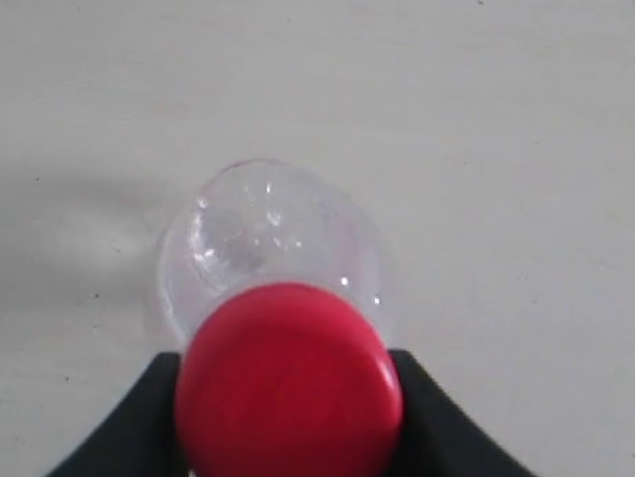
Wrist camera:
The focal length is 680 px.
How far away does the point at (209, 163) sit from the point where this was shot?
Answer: roughly 335 mm
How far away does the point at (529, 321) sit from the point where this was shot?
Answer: roughly 337 mm
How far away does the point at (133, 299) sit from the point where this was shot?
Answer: roughly 303 mm
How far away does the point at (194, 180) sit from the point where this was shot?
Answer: roughly 330 mm
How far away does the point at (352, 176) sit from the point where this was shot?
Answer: roughly 349 mm
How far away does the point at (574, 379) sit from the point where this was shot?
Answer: roughly 330 mm
